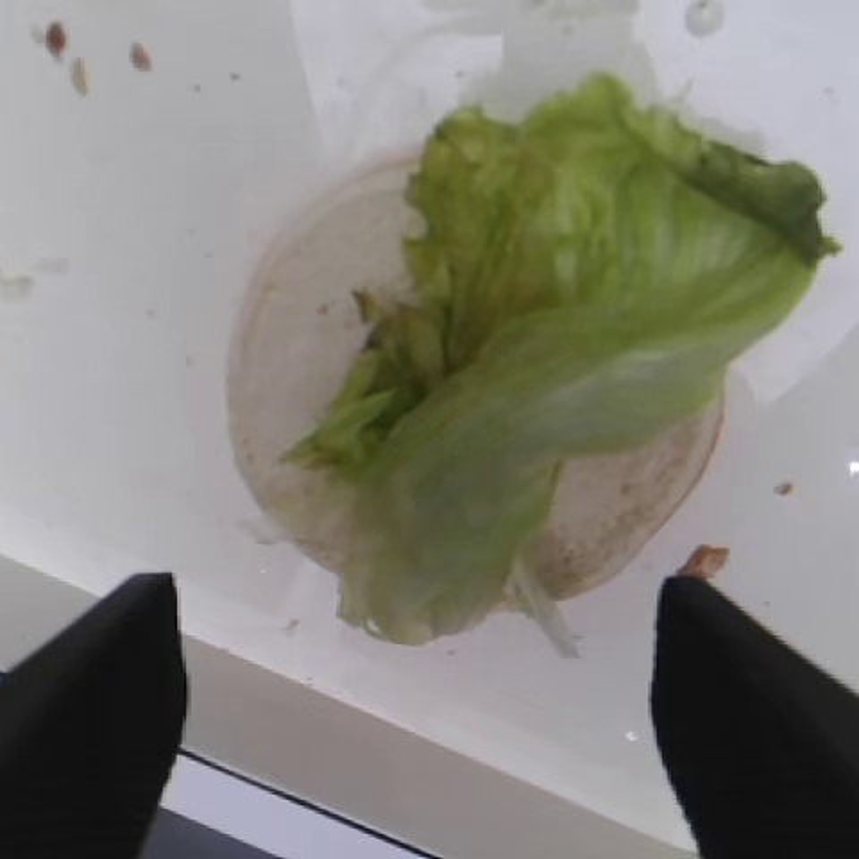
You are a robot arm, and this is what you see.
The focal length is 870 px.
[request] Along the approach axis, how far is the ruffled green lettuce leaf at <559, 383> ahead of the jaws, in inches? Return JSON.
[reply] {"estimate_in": 1.0}
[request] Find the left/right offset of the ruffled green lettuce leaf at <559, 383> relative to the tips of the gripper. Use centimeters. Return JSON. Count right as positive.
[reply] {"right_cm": 2.1}
